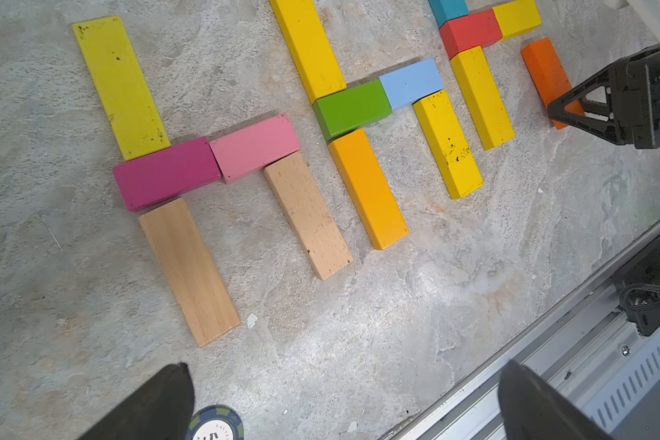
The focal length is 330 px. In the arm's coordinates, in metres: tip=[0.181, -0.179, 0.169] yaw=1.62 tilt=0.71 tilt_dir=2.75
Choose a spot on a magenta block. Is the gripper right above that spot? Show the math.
Magenta block: at (164, 173)
Where the gripper would land: (271, 297)
Offset right in the picture ≈ -0.073 m
Offset up in the picture ≈ 0.081 m
Picture right, in the arm's axes = (cos(yaw), sin(yaw)) = (cos(1.62), sin(1.62)) = (-0.049, 0.999)
Picture up, in the arm's axes = (-sin(yaw), cos(yaw)) = (-0.999, -0.049)
Move = offset right · picture right + offset up · picture up = -0.073 · (-0.049, 0.999) + 0.081 · (-0.999, -0.049) = (-0.077, -0.077) m
New position = tip + move = (0.181, -0.179) + (-0.077, -0.077) = (0.104, -0.256) m
Length of the move = √((-0.077)² + (-0.077)²) = 0.109 m
Lined up (within 0.02 m)? 0.109 ≥ 0.02, so no
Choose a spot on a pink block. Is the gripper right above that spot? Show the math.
Pink block: at (254, 147)
Where the gripper would land: (271, 297)
Offset right in the picture ≈ -0.017 m
Offset up in the picture ≈ 0.103 m
Picture right, in the arm's axes = (cos(yaw), sin(yaw)) = (cos(1.62), sin(1.62)) = (-0.049, 0.999)
Picture up, in the arm's axes = (-sin(yaw), cos(yaw)) = (-0.999, -0.049)
Move = offset right · picture right + offset up · picture up = -0.017 · (-0.049, 0.999) + 0.103 · (-0.999, -0.049) = (-0.102, -0.022) m
New position = tip + move = (0.181, -0.179) + (-0.102, -0.022) = (0.079, -0.201) m
Length of the move = √((-0.102)² + (-0.022)²) = 0.104 m
Lined up (within 0.02 m)? 0.104 ≥ 0.02, so no
